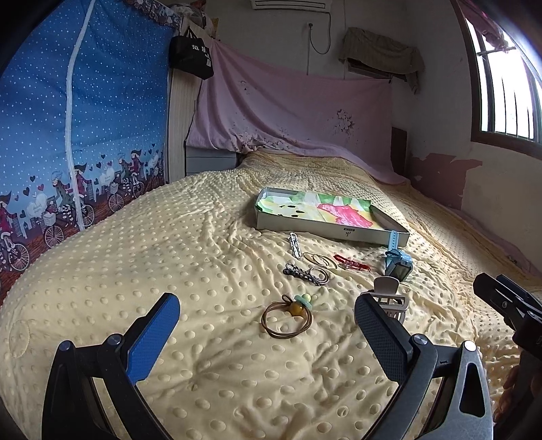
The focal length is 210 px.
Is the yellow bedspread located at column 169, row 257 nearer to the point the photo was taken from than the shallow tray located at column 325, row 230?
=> yep
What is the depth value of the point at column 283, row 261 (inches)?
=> about 11.8 in
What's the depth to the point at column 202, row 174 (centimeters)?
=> about 71.5 cm
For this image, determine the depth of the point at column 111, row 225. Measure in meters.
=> about 0.345 m
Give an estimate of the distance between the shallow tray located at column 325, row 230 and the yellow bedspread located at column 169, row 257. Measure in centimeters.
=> about 28.0 cm
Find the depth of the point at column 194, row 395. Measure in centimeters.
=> about 12.3 cm
